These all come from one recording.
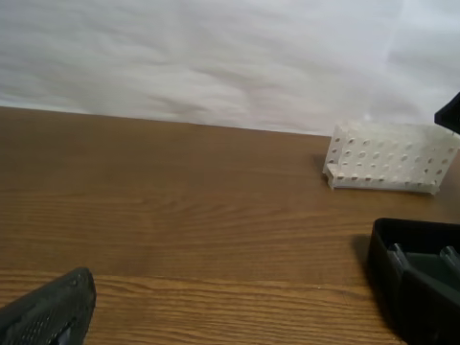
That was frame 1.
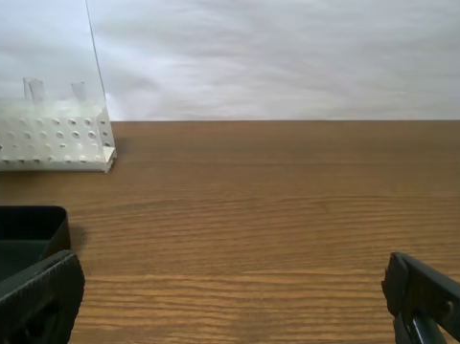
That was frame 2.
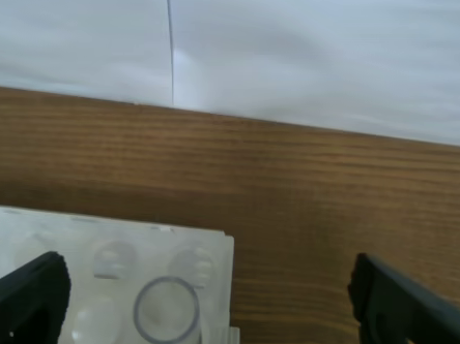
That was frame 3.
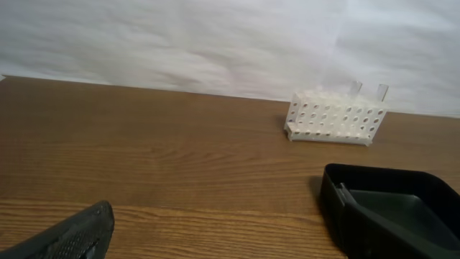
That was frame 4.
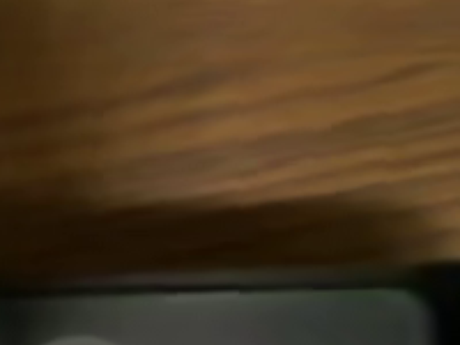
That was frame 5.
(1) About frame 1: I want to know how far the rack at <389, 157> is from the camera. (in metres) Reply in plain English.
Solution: In camera coordinates, the rack at <389, 157> has a depth of 0.446 meters.
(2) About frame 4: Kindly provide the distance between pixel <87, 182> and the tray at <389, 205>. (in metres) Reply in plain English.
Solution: The vector from pixel <87, 182> to the tray at <389, 205> has a length of 0.439 meters.
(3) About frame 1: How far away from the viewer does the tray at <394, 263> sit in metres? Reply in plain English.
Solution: The scene depth at the tray at <394, 263> is 0.283 meters.
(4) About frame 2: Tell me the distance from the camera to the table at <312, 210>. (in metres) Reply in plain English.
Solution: The table at <312, 210> lies at roughly 0.397 meters from the camera.
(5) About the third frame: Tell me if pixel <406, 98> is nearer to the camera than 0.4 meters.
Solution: Yes
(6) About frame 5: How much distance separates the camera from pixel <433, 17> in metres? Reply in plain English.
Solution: Pixel <433, 17> lies at roughly 0.289 meters from the camera.
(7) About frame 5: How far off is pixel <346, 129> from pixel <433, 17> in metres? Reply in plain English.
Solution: The vector from pixel <433, 17> to pixel <346, 129> has a length of 0.056 meters.
